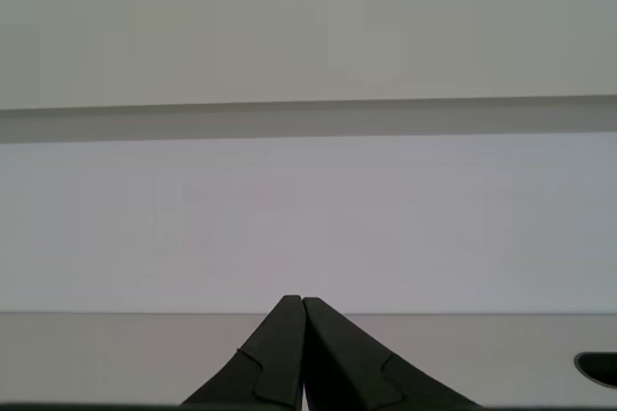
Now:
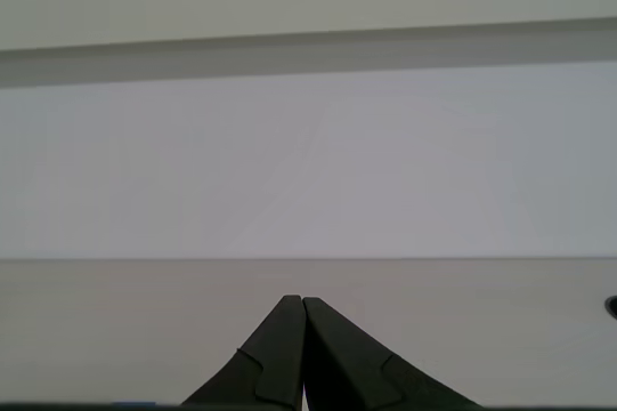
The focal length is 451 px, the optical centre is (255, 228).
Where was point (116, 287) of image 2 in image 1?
[107, 329]
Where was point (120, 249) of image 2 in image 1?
[111, 288]
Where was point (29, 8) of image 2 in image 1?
[18, 51]
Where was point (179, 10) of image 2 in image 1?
[174, 56]
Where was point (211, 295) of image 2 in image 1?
[205, 340]
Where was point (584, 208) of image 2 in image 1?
[586, 255]
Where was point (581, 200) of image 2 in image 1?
[582, 247]
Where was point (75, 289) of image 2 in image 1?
[65, 331]
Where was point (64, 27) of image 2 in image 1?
[55, 71]
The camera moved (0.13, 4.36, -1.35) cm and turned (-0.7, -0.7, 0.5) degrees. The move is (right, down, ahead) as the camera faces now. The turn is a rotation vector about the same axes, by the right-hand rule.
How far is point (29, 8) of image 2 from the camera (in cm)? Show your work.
In image 1: (18, 51)
Lens distortion: small
Without the rotation = (18, 51) rotated by (0.7, 0.7, -0.5) degrees = (22, 48)
Parallax in y = 48 - 8 = 40 px
Pixels from centre = 48 - 228 = -180 px
Depth = (focal length · move down - pixels from centre · move ahead) / parallax = (451 · 4.36 - (-180) · (-1.35)) / 40 = (1966.36 - 243) / 40 = 1723.36 / 40 = 43.1 cm
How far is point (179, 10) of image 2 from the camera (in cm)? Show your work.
In image 1: (174, 56)
Lens distortion: small
Without the rotation = (174, 56) rotated by (0.7, 0.7, -0.5) degrees = (178, 51)
Parallax in y = 51 - 10 = 41 px
Pixels from centre = 51 - 228 = -177 px
Depth = (focal length · move down - pixels from centre · move ahead) / parallax = (451 · 4.36 - (-177) · (-1.35)) / 41 = (1966.36 - 238.95) / 41 = 1727.41 / 41 = 42.1 cm
